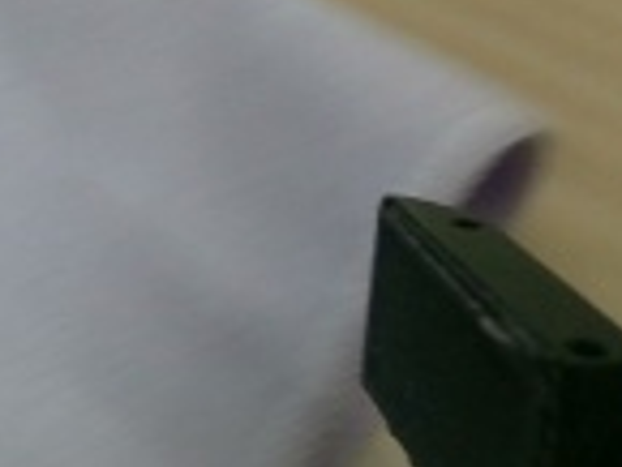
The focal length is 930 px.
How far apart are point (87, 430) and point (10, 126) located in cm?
6.1

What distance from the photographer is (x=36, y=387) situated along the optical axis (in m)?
0.124

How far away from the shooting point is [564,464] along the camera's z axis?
3.01 inches

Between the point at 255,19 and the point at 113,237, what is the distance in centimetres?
5.3

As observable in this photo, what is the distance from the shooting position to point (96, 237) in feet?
0.459

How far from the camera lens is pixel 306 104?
160 millimetres

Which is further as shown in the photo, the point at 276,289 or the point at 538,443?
the point at 276,289

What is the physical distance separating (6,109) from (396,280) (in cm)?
8.8

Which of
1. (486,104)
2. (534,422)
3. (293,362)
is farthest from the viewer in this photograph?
(486,104)

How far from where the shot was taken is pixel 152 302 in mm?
133

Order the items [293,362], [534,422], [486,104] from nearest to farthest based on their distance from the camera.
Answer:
[534,422] < [293,362] < [486,104]

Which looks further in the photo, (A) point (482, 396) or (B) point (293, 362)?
(B) point (293, 362)

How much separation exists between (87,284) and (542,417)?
0.254 ft

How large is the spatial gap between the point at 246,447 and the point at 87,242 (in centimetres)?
3.8

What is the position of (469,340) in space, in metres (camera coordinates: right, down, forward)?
(0.013, 0.009, 0.085)

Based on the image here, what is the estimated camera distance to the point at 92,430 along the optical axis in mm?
120

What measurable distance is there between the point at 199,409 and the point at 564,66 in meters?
0.092

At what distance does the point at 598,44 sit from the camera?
176mm

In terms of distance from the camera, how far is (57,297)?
133 millimetres

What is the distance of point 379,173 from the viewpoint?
15.0cm

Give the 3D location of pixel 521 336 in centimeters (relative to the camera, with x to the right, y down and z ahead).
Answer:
(1.5, 0.8, 7.8)

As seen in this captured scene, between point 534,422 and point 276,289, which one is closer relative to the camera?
point 534,422

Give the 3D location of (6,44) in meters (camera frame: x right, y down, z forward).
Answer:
(-0.057, -0.036, 0.168)
